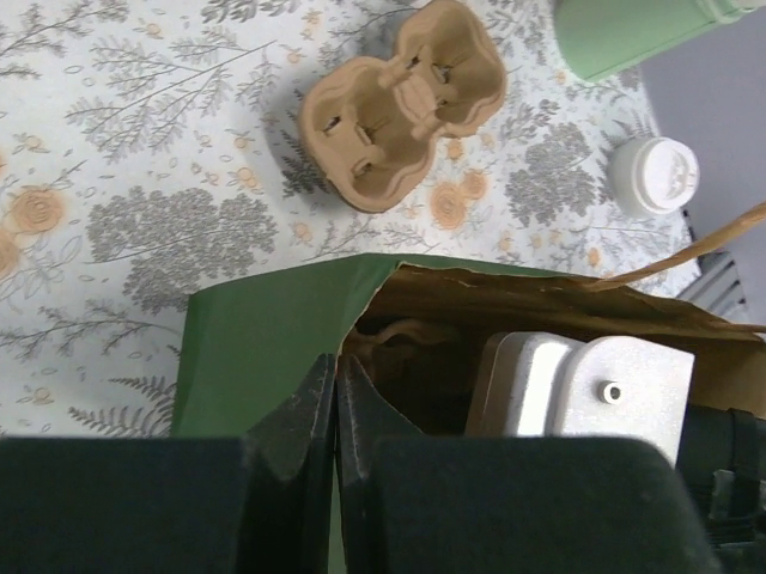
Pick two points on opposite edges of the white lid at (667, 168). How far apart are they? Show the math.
Physical size ≈ 8.2 cm
Edge pixels: (667, 139), (667, 212)
Size in the image = 212 - 139 = 73 px
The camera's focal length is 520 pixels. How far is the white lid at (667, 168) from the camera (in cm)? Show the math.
Depth = focal length · physical size / size in the image = 520 · 8.2 / 73 = 58.4 cm
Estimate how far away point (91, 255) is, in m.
0.34
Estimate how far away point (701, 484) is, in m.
0.17
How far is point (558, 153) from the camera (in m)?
0.56
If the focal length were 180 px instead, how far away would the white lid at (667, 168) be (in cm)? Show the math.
Depth = focal length · physical size / size in the image = 180 · 8.2 / 73 = 20.2 cm
